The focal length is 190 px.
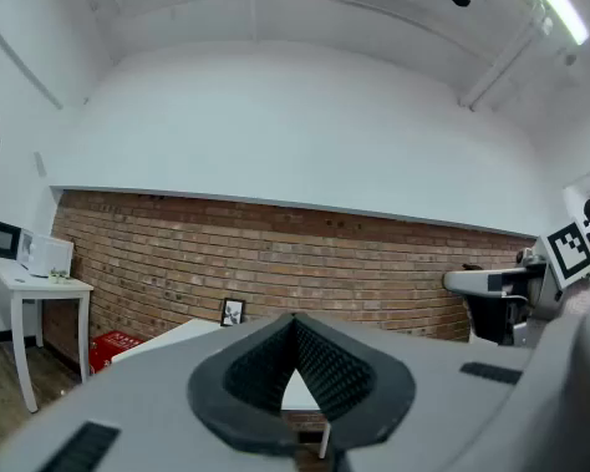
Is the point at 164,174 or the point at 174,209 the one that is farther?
the point at 174,209

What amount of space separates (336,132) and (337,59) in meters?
0.921

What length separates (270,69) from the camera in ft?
3.722

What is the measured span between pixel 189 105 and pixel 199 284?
3.967 ft

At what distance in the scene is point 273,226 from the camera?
3.504 feet

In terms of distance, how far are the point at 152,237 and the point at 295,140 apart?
1.063 m

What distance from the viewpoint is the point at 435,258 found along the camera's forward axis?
3.642 feet

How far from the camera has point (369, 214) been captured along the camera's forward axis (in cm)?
102.5

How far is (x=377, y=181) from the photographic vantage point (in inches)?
40.05

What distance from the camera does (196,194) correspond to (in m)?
0.944

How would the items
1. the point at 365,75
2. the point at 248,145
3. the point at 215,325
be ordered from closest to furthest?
the point at 215,325 < the point at 248,145 < the point at 365,75

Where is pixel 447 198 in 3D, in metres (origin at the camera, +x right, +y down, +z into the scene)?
(1.025, -0.228, 1.048)

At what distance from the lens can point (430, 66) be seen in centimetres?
119.8

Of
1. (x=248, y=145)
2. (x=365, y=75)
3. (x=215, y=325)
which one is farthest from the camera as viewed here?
(x=365, y=75)

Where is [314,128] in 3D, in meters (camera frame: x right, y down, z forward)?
(0.123, -0.661, 1.046)

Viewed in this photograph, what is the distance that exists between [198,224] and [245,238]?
30.2 cm

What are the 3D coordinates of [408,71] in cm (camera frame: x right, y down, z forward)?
(113.5, -156.6, 126.4)

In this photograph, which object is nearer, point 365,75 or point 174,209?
point 174,209

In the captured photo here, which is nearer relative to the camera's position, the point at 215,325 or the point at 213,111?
the point at 215,325

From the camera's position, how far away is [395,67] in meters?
1.254

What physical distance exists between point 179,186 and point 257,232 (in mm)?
513

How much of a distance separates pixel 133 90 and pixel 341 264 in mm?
2189

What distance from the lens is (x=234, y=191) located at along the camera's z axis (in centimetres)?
94.1
